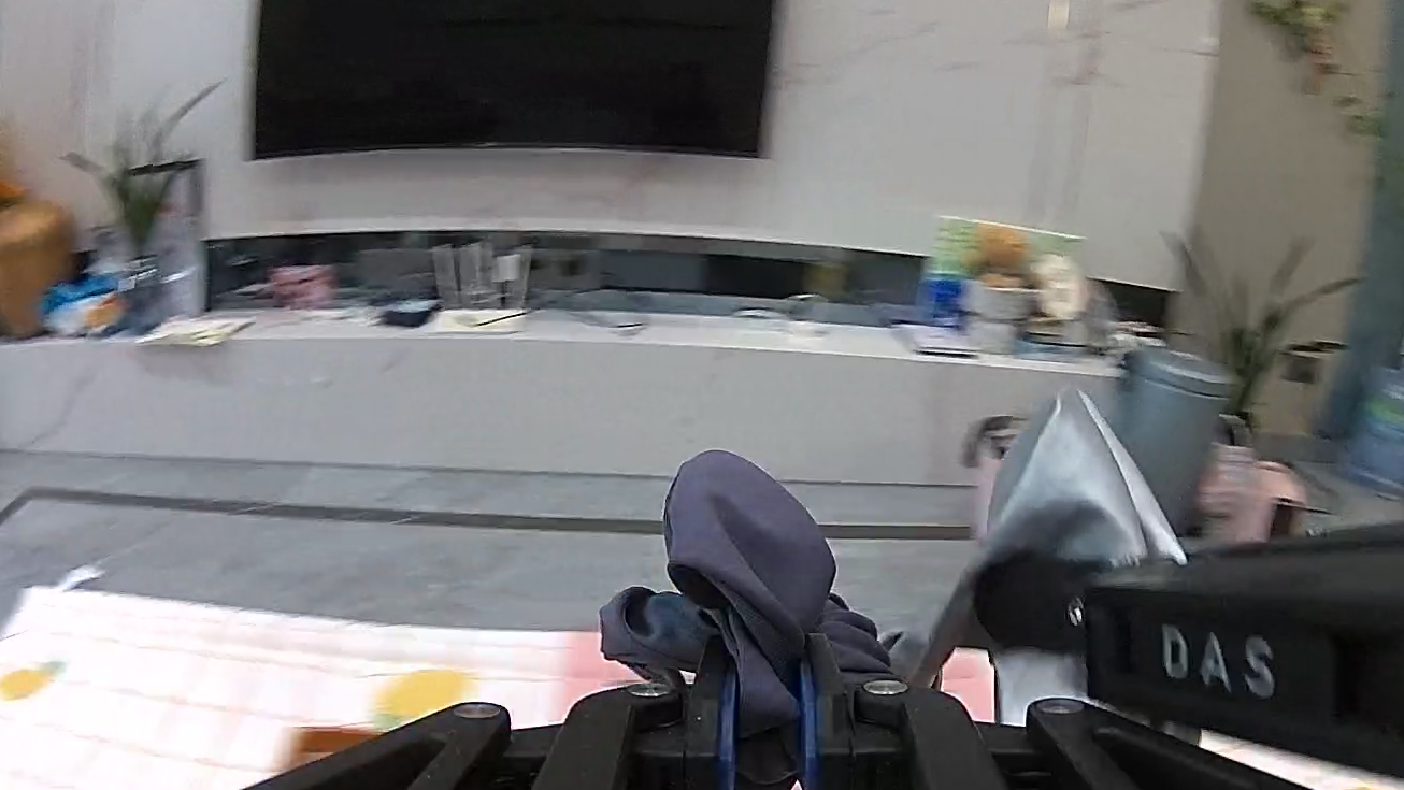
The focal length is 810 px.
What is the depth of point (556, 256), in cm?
172.9
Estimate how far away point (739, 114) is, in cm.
156.5
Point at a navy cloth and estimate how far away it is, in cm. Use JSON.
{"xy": [757, 564], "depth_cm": 14.2}
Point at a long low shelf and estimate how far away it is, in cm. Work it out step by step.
Position in the image: (515, 382)
Opposite edges: (535, 472), (543, 311)
Size in pixels = √((543 - 535)² + (472 - 311)²) = 161 px
Real size ≈ 34.2 cm
Depth = focal length × real size / size in pixels = 810 × 34.2 / 161 = 172.1 cm
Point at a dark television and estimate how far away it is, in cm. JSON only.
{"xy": [520, 5], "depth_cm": 140.6}
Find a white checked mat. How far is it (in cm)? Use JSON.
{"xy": [182, 693], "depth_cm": 39.2}
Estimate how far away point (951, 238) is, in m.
1.81
